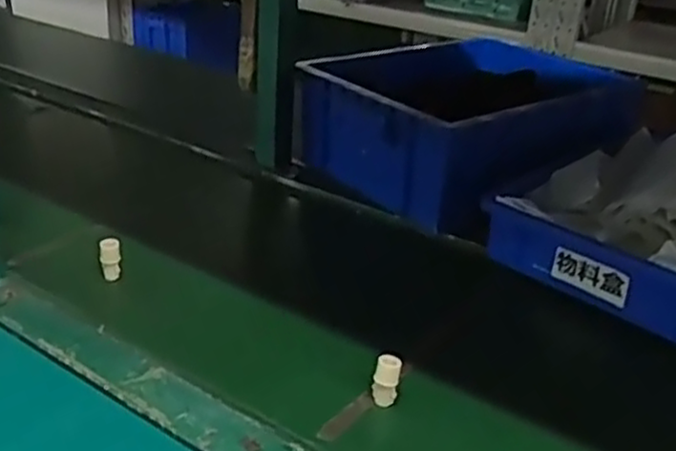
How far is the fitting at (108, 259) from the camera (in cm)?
78.1
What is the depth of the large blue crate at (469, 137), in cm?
101.7
